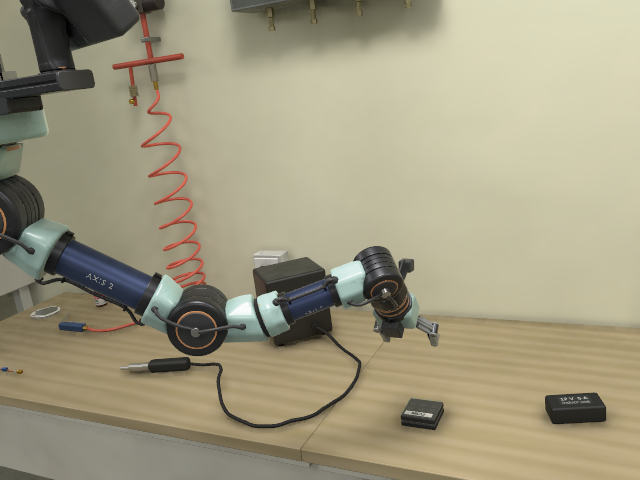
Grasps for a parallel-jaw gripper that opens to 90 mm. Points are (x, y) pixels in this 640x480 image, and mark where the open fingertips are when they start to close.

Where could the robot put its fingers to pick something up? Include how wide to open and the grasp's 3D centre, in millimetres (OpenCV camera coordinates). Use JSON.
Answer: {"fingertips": [[398, 423], [443, 421]], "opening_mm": 89, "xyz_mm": [201, 363, 1213]}

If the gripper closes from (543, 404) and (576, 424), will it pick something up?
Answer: Yes

